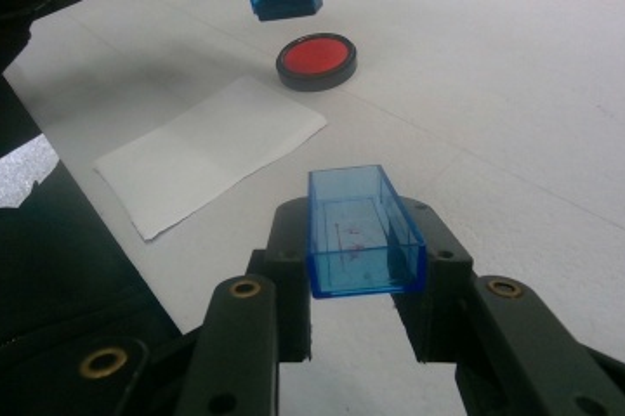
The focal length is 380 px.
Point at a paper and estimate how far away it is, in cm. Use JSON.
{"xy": [177, 167], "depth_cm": 27.9}
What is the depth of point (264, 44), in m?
0.37
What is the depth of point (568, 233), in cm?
19.9
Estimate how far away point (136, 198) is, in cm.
26.6
